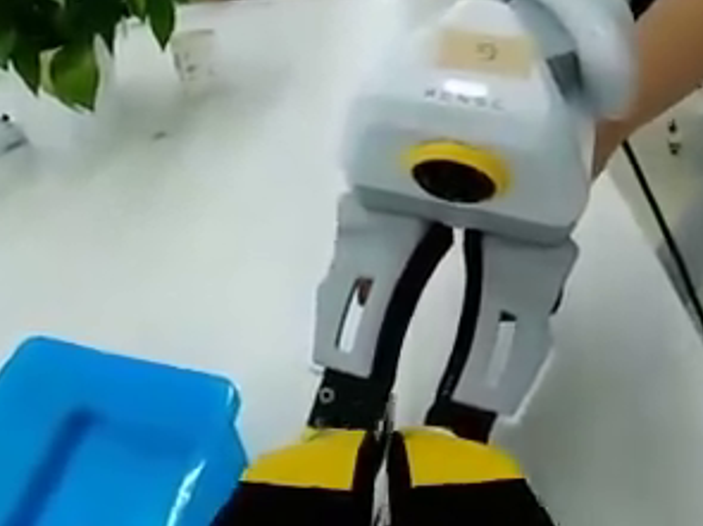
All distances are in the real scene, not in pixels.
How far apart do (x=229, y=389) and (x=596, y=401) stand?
184mm

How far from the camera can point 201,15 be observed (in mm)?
1301

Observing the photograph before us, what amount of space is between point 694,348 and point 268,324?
26.4 centimetres

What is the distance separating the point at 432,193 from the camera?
14.0 cm

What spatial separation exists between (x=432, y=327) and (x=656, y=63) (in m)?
0.193

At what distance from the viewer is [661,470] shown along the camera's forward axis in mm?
198

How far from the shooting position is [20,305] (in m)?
0.316

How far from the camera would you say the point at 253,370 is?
274 millimetres

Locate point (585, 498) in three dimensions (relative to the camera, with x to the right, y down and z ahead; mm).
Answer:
(104, 111, 196)

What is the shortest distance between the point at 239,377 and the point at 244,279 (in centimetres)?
8.6

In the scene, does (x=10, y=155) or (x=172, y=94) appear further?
(x=172, y=94)

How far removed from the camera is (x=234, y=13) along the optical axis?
128.7 cm

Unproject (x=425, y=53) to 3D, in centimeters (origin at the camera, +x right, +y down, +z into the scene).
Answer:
(1.9, -5.4, 12.1)

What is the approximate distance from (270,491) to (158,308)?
0.841ft

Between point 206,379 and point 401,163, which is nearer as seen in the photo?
point 401,163

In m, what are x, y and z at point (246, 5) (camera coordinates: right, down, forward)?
(-0.330, -0.775, 1.370)

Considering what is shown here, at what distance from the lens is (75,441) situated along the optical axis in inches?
8.97

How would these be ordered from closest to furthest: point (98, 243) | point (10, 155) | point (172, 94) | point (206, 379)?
point (206, 379), point (98, 243), point (10, 155), point (172, 94)

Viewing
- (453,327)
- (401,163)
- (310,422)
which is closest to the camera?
(401,163)

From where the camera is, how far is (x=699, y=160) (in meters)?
1.985

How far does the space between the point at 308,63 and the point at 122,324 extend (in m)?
0.597

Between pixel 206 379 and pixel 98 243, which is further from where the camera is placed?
pixel 98 243

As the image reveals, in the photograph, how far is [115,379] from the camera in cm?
21.6
